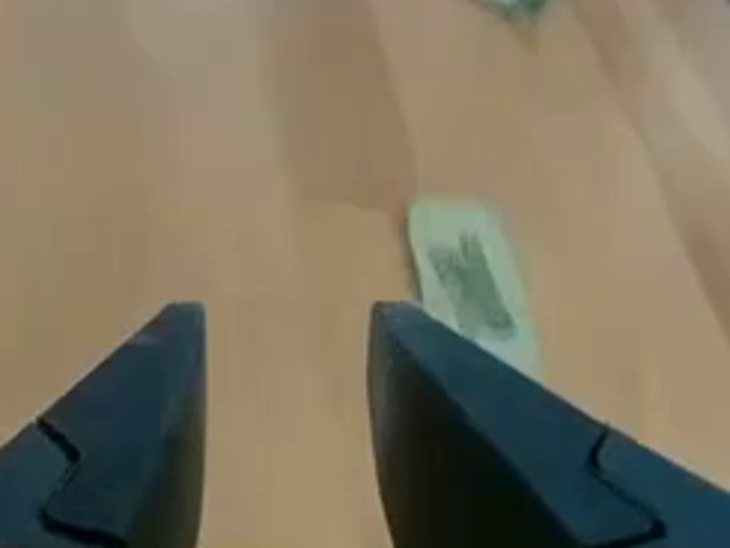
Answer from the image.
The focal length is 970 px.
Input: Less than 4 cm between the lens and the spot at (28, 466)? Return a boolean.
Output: False
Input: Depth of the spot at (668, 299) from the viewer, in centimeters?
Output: About 33.1 cm.
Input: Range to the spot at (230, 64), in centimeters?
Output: About 31.2 cm.
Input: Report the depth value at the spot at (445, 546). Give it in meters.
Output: About 0.087 m.
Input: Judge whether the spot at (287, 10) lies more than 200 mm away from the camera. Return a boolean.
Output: True
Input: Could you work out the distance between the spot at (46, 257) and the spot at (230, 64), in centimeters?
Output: About 10.1 cm.
